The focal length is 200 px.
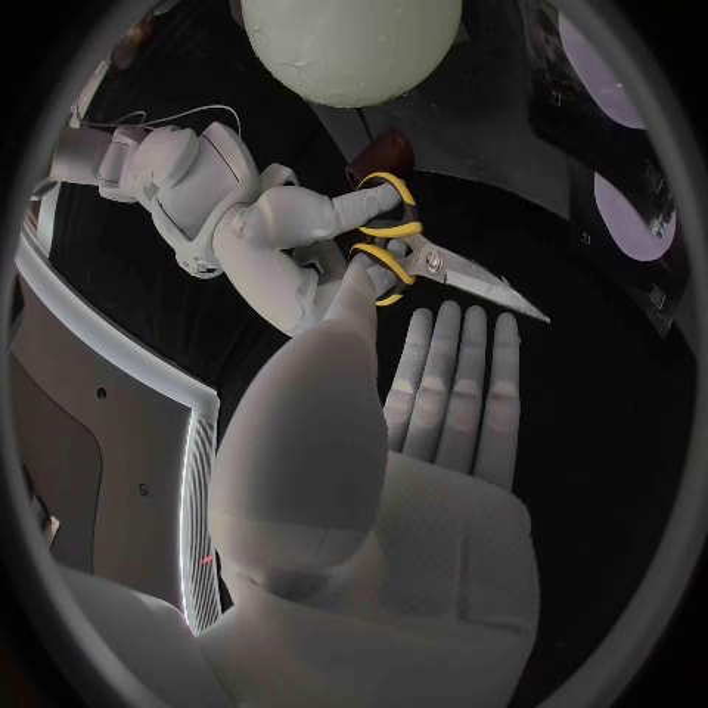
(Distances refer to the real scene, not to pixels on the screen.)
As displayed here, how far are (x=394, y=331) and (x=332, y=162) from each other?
0.92 m

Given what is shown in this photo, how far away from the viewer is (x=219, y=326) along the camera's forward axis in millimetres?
1185

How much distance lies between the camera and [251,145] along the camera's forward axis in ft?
2.37

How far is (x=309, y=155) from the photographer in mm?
873

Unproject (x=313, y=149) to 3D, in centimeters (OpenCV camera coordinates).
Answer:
(-22.6, -88.5, 86.1)

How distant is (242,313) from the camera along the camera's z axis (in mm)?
1215

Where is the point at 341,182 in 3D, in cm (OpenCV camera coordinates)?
(-8.1, -80.8, 101.6)

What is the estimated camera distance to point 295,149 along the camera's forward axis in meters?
0.83

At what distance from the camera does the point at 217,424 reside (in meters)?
1.31

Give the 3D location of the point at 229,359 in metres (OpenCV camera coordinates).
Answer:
(-0.948, 0.031, 1.339)

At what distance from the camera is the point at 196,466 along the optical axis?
1019 mm

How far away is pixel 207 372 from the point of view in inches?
52.05

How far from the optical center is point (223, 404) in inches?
52.29

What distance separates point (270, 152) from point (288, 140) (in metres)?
0.10

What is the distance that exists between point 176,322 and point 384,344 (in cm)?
135.0
